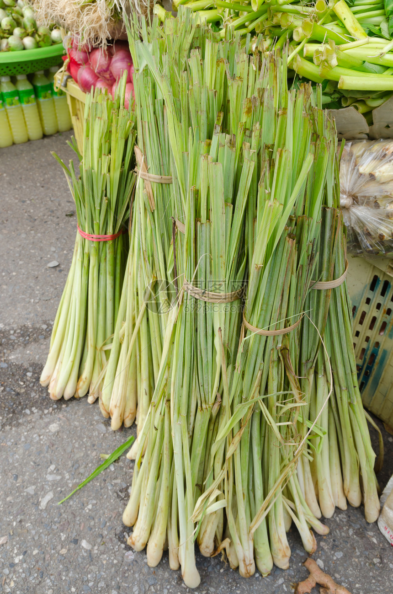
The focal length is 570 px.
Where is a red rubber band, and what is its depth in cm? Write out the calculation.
Pixel: (99, 236)
Edge pixels: (79, 233), (126, 232)
Apparent span = √((126 - 79)² + (233 - 232)²) = 47 px
True span ≈ 6.1 cm
Distance from the camera = focal length × true span / apparent span = 570 × 6.1 / 47 = 74.0 cm
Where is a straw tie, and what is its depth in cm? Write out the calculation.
Pixel: (210, 294)
Edge pixels: (183, 290), (240, 298)
Apparent span = √((240 - 183)² + (298 - 290)²) = 58 px
True span ≈ 5.5 cm
Distance from the camera = focal length × true span / apparent span = 570 × 5.5 / 58 = 54.1 cm
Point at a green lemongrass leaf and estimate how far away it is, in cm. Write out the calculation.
Pixel: (103, 466)
Edge pixels: (58, 505), (134, 437)
Apparent span = √((134 - 58)² + (505 - 437)²) = 102 px
True span ≈ 13.3 cm
Distance from the camera = focal length × true span / apparent span = 570 × 13.3 / 102 = 74.3 cm
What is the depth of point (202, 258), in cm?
53.8
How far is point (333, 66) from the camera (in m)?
0.688
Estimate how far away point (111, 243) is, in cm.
76.4
